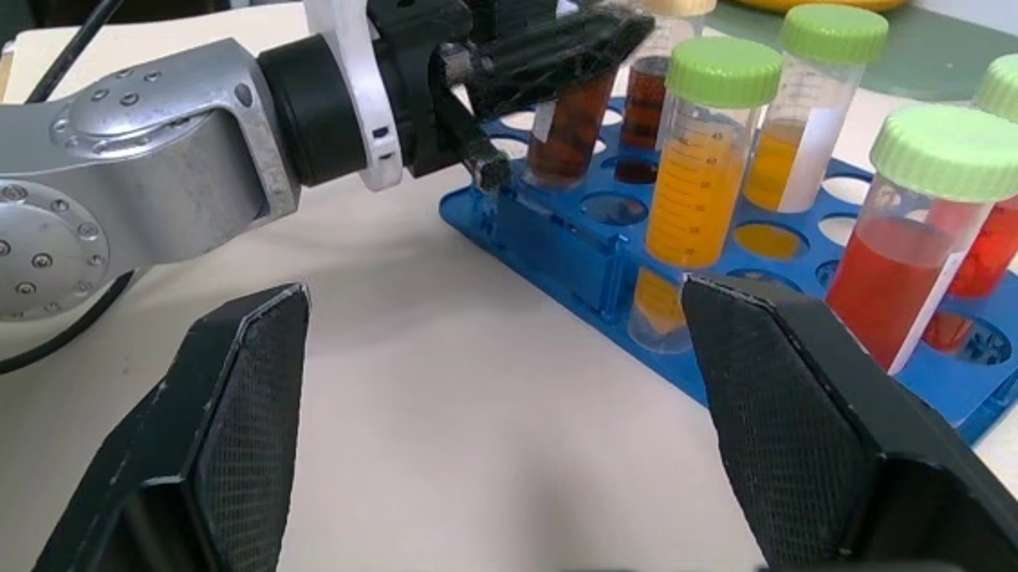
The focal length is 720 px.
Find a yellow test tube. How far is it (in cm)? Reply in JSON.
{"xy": [722, 78], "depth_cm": 21.0}
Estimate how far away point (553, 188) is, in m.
0.30
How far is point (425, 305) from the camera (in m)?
0.31
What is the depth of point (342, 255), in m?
0.34
